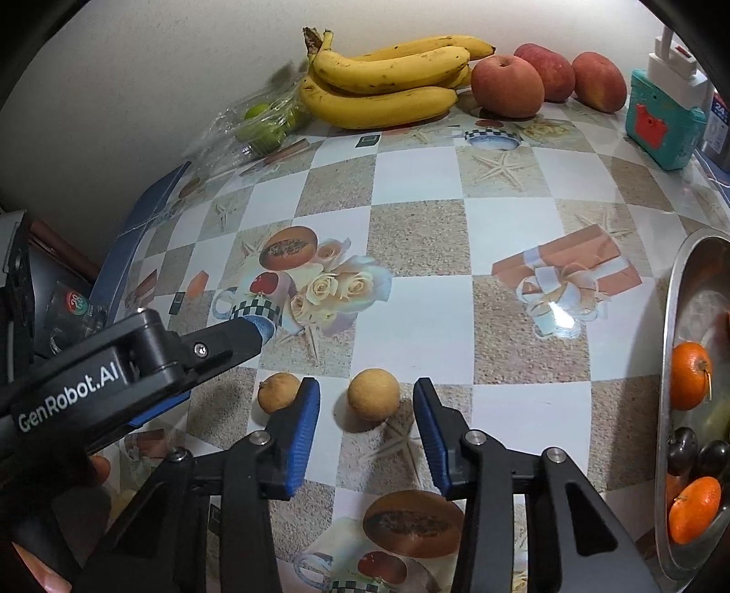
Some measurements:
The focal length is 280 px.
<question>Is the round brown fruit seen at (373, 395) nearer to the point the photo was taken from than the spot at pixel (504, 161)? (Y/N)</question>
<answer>Y</answer>
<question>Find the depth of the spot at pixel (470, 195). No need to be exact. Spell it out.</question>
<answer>Seventeen centimetres</answer>
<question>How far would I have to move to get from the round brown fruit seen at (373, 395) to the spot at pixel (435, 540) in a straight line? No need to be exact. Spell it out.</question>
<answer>Nine centimetres</answer>
